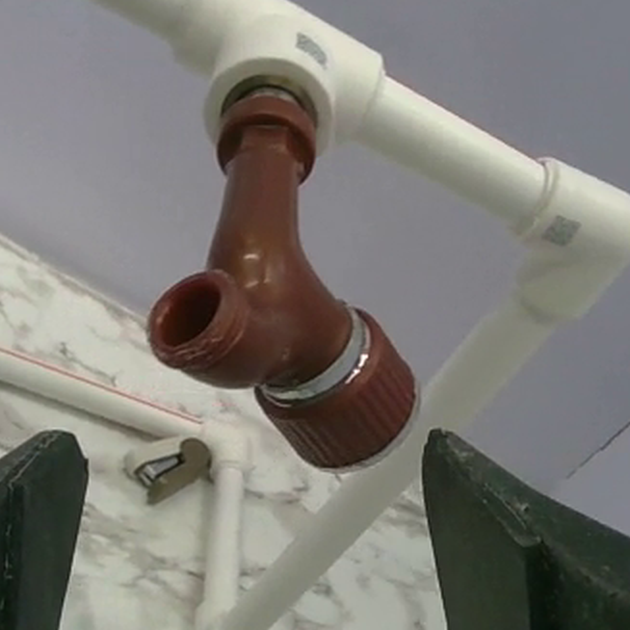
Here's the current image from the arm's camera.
Input: How much reach is still needed along the approach axis to get level with the white T-fitting @ (280,47), in centimetres? A rough figure will do. Answer in a sentence.
Output: The along-axis distance from the fingertips to the white T-fitting @ (280,47) works out to 11 cm.
Input: From the tips of the fingers, how far is it to the curved dark reddish-brown plastic faucet @ (270,291), in centimetres? A rough figure will do. Answer in a sentence.
Output: Right now, the curved dark reddish-brown plastic faucet @ (270,291) is 3 cm from the gripper tips.
